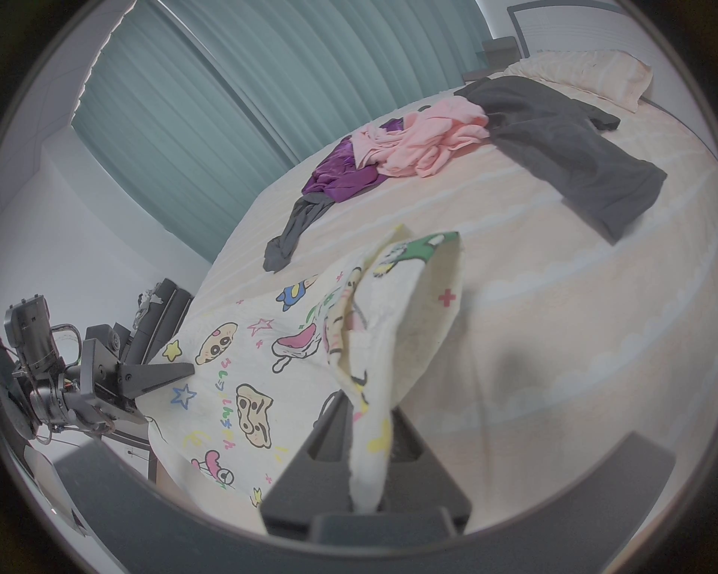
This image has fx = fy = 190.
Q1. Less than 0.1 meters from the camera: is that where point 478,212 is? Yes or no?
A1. No

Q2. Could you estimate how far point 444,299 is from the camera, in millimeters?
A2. 89 millimeters

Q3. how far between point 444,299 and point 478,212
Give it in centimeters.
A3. 14.4 centimeters

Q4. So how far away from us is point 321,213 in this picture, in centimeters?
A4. 35.9 centimeters

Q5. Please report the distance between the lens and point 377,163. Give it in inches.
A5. 12.6 inches

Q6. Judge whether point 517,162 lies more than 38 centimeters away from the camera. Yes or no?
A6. No

